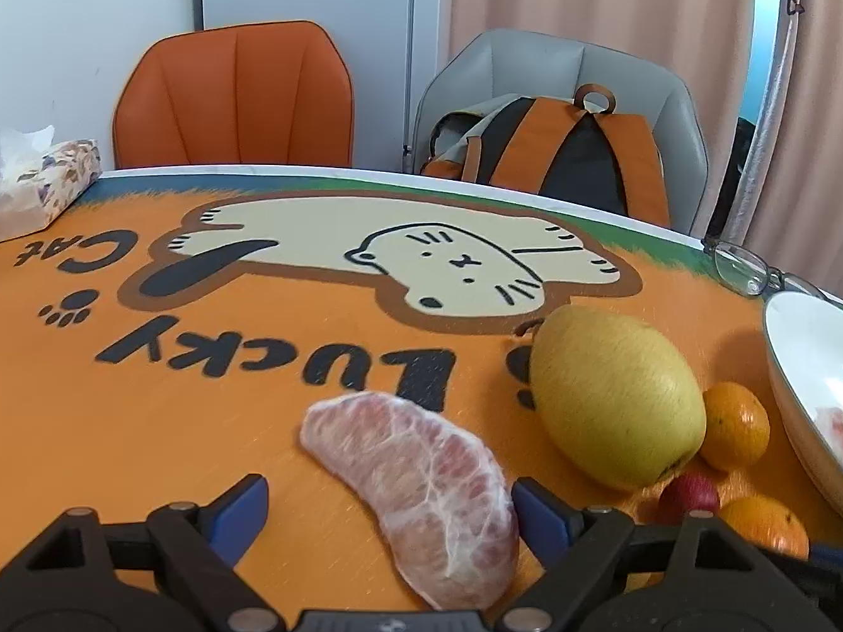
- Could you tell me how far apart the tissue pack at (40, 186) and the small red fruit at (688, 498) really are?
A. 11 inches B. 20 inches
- B
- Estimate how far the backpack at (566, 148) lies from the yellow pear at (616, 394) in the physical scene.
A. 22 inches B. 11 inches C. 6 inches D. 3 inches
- A
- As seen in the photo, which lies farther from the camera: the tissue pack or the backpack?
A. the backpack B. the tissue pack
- A
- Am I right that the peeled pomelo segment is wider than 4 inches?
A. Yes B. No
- B
